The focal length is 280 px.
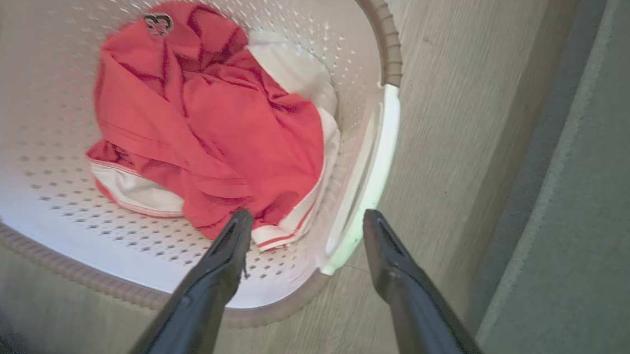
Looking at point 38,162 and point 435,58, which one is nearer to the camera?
point 38,162

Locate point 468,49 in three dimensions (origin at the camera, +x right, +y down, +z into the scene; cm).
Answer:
(17.5, -14.6, 31.8)

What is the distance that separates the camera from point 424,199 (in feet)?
1.10

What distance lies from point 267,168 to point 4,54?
0.23 meters

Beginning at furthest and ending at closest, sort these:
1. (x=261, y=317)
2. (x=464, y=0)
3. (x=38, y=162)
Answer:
(x=464, y=0)
(x=38, y=162)
(x=261, y=317)

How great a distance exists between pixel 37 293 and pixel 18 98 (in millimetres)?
269

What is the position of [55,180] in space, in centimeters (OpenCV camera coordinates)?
(-25.0, 0.3, 25.1)

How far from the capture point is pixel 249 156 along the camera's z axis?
10.02 inches

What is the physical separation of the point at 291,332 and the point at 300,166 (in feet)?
0.68

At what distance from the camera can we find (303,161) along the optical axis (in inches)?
10.03

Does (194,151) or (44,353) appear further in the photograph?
(44,353)

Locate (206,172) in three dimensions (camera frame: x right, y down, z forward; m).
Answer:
(-0.099, -0.004, 0.249)

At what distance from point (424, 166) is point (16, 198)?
0.40m

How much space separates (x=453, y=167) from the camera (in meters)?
0.33

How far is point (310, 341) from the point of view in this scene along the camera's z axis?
0.33 m

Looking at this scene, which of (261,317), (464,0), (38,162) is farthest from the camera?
(464,0)

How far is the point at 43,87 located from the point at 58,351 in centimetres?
33.8

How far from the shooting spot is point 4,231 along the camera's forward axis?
197 mm

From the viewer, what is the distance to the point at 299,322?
1.073ft

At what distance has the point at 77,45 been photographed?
0.24 metres

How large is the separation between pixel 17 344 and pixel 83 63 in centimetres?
39.0

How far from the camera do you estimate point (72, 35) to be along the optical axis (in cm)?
23.5
